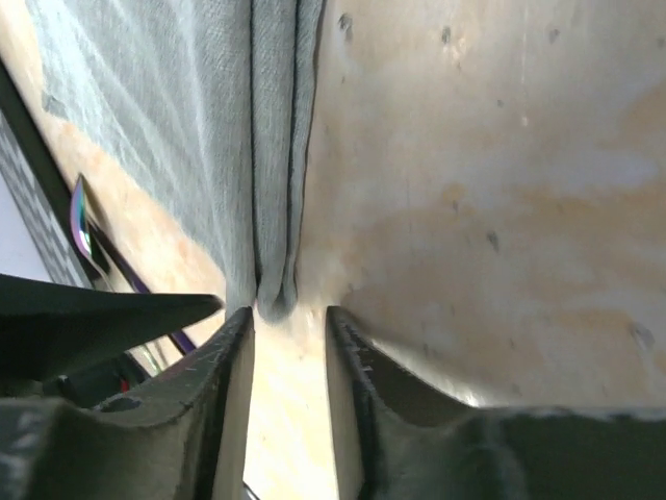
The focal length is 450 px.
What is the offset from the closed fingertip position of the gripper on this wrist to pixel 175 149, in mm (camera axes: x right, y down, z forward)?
(-51, -63, 34)

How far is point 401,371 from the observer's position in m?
0.093

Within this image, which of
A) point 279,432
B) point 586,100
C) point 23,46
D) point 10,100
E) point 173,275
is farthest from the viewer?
point 10,100

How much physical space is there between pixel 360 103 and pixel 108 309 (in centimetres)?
10.4

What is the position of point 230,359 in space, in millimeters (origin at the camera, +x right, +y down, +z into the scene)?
(-22, 24, 96)

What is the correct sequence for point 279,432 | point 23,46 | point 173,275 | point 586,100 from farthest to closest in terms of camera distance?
point 23,46, point 173,275, point 279,432, point 586,100

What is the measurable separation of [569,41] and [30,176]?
1.538 ft

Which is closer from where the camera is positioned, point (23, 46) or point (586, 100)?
point (586, 100)

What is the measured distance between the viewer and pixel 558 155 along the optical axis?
7.6cm

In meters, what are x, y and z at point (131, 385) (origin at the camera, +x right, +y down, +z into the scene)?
(-0.247, 0.167, 0.532)

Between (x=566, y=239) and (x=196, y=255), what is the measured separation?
7.16 inches

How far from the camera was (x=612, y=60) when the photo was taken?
0.218 ft

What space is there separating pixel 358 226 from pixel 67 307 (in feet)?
0.310

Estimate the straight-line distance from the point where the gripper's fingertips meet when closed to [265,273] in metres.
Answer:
0.017

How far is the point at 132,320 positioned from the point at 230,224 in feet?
0.163

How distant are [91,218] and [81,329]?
0.272 metres

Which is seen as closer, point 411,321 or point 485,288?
point 485,288

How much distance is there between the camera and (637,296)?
78mm

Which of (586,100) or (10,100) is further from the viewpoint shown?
(10,100)

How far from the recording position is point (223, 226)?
0.151 metres

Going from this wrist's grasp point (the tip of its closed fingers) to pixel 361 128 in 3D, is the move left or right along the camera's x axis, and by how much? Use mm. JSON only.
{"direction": "right", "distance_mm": 21}

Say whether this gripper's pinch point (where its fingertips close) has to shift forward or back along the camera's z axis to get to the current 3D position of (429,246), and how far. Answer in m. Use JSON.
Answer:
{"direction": "back", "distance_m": 0.044}

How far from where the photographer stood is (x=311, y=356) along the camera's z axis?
17.4 cm

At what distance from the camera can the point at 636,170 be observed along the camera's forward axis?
0.230 feet

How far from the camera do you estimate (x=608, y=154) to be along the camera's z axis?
0.235ft

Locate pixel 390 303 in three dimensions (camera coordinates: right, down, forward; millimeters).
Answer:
(15, 14, 122)

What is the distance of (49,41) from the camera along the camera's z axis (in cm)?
25.5
